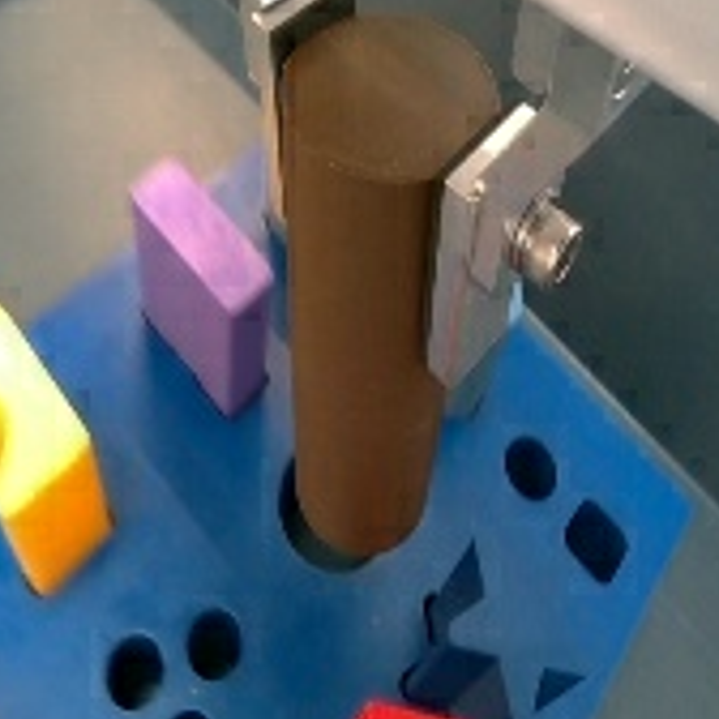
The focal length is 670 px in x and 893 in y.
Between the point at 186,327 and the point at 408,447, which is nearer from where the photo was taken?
the point at 408,447

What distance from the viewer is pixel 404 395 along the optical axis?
0.485 ft

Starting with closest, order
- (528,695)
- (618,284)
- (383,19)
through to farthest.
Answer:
(383,19) → (528,695) → (618,284)

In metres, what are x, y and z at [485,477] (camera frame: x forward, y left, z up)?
(0.269, -0.051, -0.036)

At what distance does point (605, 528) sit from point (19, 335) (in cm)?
22.6

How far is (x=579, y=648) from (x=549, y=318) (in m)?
0.201

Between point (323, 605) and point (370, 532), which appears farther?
point (323, 605)

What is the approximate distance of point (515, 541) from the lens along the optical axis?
0.852 feet

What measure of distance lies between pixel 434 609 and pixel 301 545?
7.1 cm

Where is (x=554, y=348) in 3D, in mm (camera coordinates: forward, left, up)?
(369, -107, 4)

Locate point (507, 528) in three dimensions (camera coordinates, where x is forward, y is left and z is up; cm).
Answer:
(26.1, -5.8, -5.0)

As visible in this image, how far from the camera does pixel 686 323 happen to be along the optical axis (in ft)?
1.068

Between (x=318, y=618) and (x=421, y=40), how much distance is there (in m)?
0.154

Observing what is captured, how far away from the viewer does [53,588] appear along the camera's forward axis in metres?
0.221

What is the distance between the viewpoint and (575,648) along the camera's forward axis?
192mm

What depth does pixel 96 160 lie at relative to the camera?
14.39 inches

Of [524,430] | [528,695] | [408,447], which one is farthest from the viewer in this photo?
[524,430]

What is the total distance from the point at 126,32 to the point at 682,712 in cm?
41.2

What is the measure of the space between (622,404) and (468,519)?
0.143 meters

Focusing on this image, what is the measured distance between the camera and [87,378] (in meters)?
0.255

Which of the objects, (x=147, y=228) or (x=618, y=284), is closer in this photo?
(x=147, y=228)

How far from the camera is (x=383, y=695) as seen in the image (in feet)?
0.742

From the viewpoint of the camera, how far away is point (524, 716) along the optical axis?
18.2 centimetres
